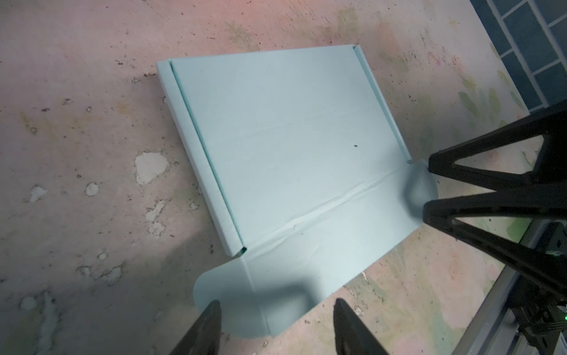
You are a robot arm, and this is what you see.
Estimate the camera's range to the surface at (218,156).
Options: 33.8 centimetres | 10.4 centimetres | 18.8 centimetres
10.4 centimetres
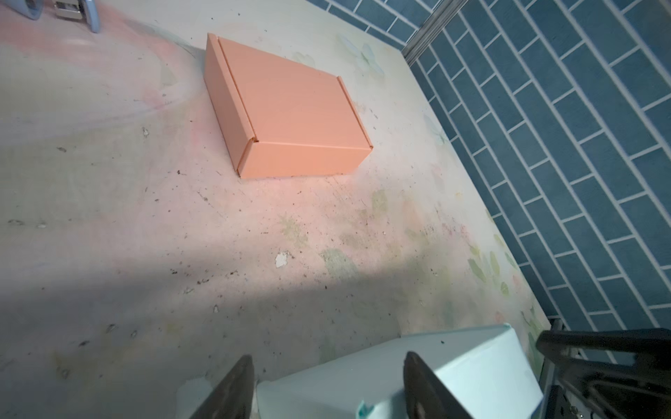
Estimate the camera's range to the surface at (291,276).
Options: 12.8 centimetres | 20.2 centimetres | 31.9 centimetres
20.2 centimetres
